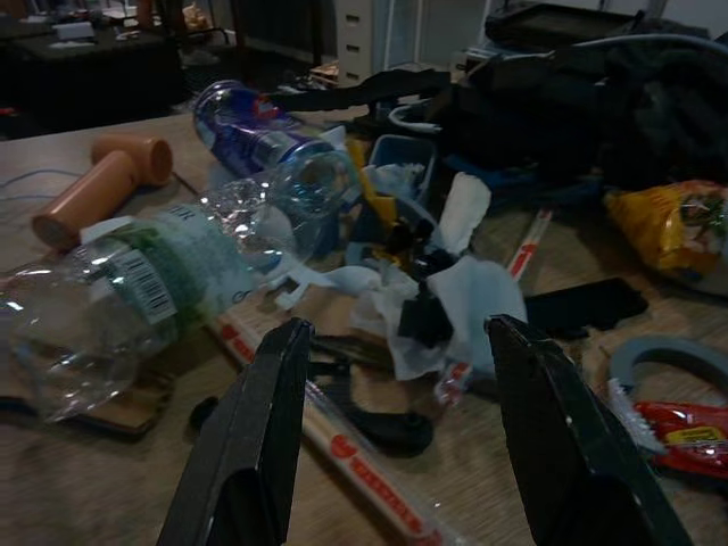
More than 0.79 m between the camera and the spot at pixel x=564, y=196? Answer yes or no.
no
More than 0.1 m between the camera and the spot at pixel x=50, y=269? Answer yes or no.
yes
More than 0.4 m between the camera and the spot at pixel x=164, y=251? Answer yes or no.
no
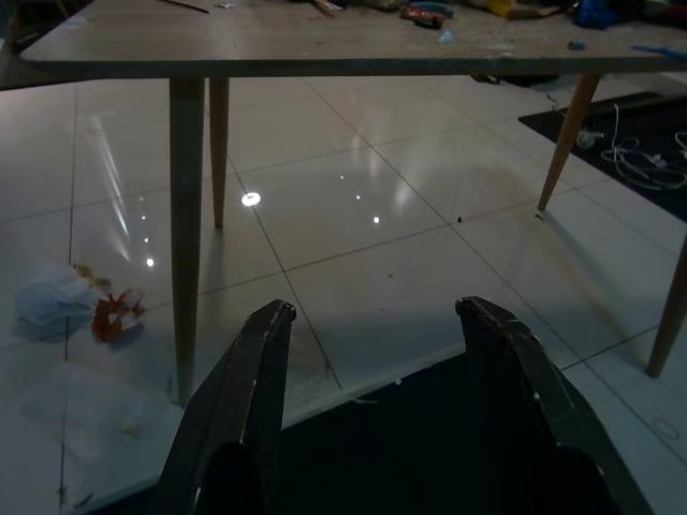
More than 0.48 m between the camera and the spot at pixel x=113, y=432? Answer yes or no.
yes
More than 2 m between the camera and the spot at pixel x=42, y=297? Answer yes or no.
no
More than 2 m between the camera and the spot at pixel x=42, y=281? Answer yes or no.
no
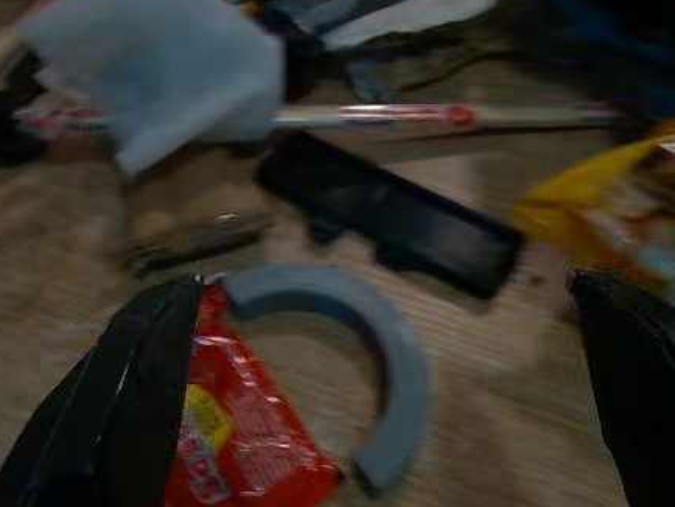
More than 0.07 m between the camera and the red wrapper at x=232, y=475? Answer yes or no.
yes
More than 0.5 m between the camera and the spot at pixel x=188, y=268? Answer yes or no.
no
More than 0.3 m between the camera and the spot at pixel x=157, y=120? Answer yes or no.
no
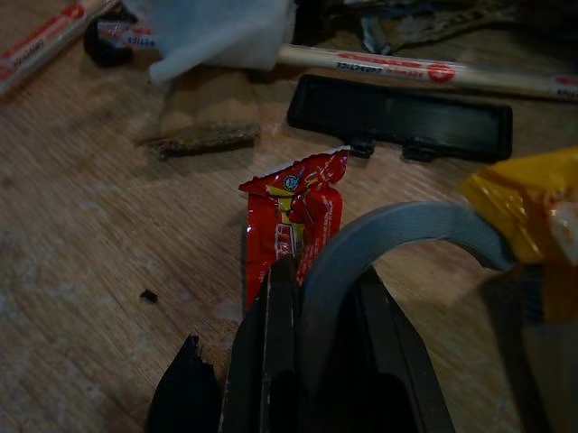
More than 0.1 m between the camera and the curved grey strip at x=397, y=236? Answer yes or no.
no
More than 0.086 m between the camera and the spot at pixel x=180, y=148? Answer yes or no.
yes
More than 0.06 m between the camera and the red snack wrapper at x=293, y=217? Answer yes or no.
yes
